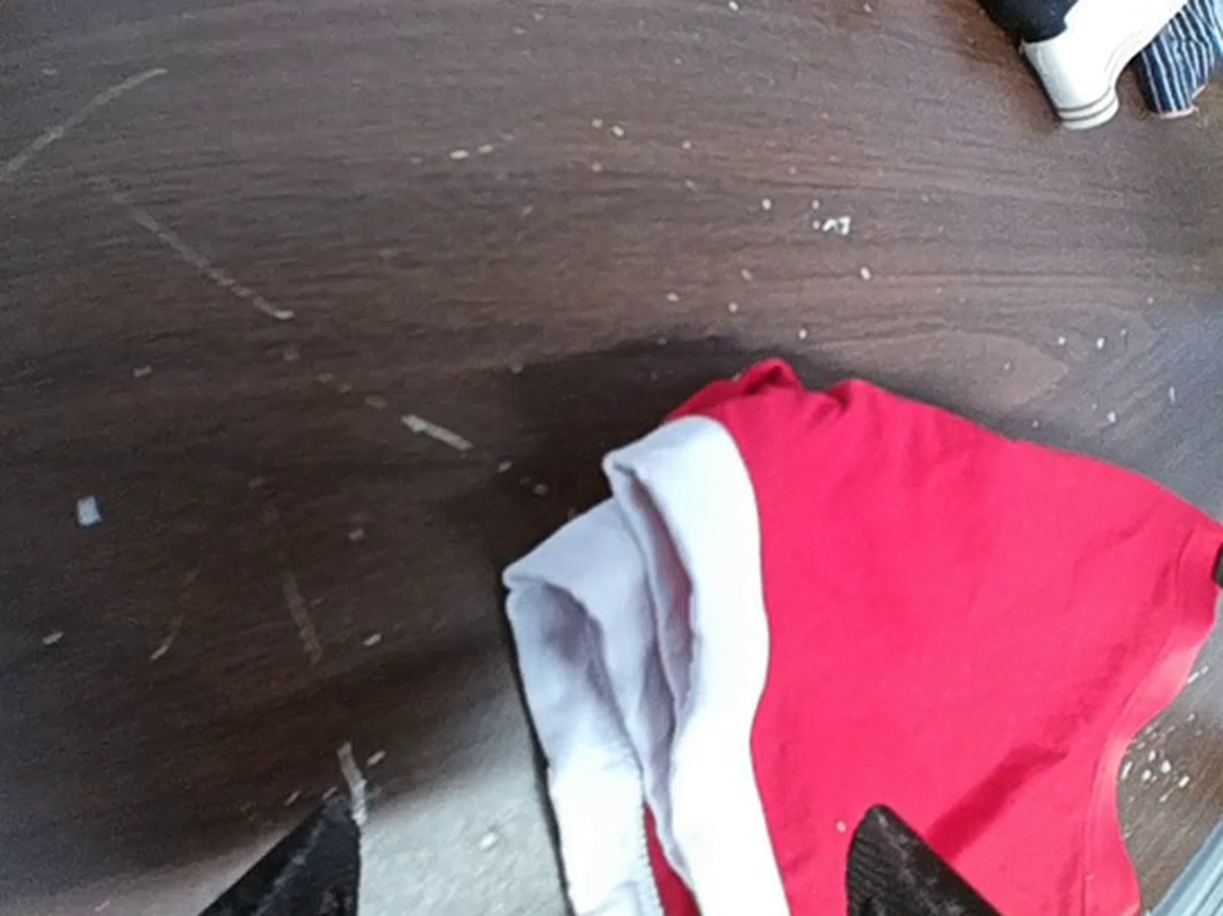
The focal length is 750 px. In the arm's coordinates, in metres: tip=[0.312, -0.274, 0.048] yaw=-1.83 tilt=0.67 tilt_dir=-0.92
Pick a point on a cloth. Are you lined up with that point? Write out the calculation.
Cloth: at (838, 602)
Going straight down, the gripper lands at: (512, 765)
Gap right in the image ≈ 0.069 m
Gap up in the image ≈ 0.027 m
Image right, in the arm's axes = (cos(yaw), sin(yaw)) = (cos(-1.83), sin(-1.83)) = (-0.256, -0.967)
Image up, in the arm's axes = (-sin(yaw), cos(yaw)) = (0.967, -0.256)
Move = gap right × image right + gap up × image up = 0.069 × (-0.256, -0.967) + 0.027 × (0.967, -0.256) = (0.008, -0.074) m
Target = tip + move = (0.312, -0.274) + (0.008, -0.074) = (0.320, -0.348) m
Distance to move = √(0.008² + (-0.074)²) = 0.074 m
Lined up (within 0.02 m)? 0.074 ≥ 0.02, so no
